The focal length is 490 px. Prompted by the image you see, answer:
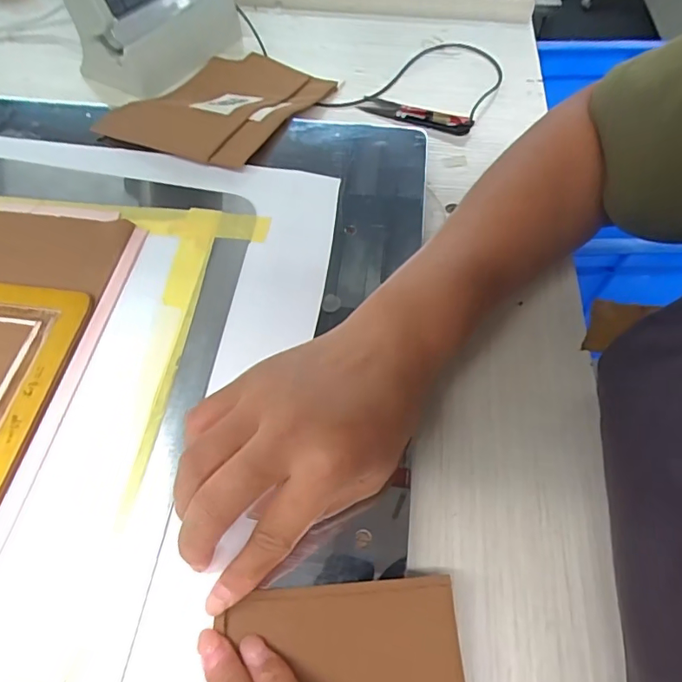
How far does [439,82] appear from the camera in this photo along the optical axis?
0.492 m

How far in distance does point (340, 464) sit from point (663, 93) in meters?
0.255

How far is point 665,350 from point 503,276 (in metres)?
0.100

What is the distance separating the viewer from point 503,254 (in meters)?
0.282

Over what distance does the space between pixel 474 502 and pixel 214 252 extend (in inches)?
9.04

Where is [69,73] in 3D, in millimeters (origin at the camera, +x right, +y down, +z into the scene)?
(-281, -278, 509)

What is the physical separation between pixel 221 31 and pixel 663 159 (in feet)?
1.527

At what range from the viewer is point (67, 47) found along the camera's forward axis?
537 mm

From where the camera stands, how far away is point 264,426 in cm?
20.8

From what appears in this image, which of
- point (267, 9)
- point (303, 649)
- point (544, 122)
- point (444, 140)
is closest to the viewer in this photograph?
point (303, 649)

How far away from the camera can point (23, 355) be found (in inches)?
11.40

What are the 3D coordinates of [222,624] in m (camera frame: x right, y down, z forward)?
(-0.053, 0.126, 0.219)

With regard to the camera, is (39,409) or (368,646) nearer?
(368,646)

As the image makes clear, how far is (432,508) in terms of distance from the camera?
0.263 m

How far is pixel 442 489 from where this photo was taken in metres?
0.267

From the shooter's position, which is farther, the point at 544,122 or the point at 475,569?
the point at 544,122

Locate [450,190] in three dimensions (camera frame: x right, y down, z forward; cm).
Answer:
(8.9, -12.2, 39.9)

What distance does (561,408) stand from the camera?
29.7cm

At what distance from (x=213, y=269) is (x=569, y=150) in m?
0.238

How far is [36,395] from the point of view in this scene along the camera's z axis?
10.74 inches

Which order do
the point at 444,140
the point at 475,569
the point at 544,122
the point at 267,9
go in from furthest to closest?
the point at 267,9
the point at 444,140
the point at 544,122
the point at 475,569

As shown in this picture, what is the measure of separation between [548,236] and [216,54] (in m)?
0.424

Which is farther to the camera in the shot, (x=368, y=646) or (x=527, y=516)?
(x=527, y=516)
